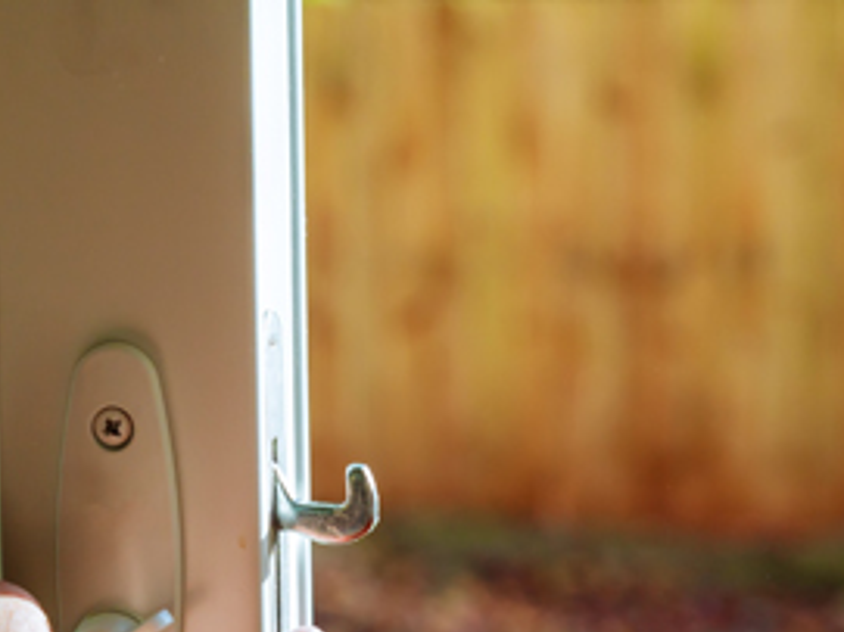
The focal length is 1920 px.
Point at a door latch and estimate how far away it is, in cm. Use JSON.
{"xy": [331, 515], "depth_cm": 44.8}
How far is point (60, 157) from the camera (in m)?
0.430
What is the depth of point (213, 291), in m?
0.429
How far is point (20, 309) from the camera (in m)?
0.439
